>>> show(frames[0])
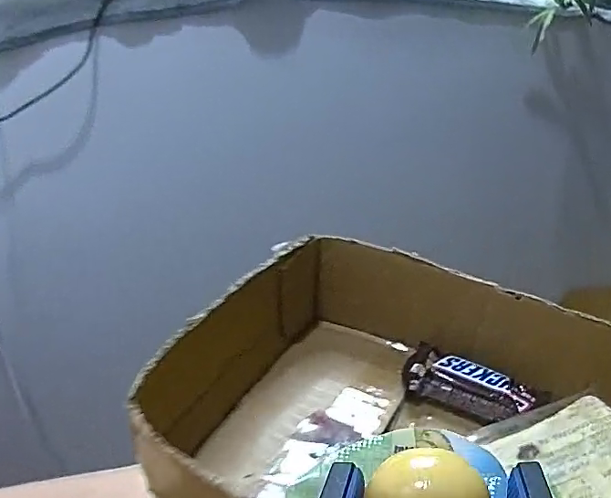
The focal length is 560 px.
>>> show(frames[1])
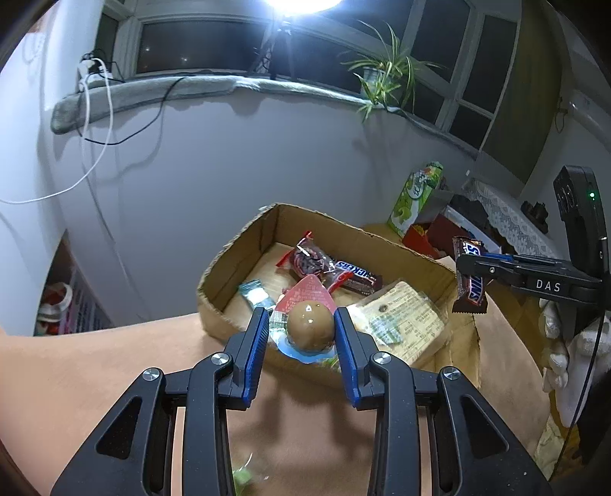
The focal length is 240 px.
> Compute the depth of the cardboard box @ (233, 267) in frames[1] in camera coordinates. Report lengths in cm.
22.5 centimetres
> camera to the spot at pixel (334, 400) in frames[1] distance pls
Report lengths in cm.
17.9 centimetres
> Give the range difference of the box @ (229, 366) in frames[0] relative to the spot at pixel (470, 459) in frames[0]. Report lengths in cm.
16.1 centimetres
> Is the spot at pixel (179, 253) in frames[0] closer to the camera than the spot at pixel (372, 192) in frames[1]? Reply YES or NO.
YES
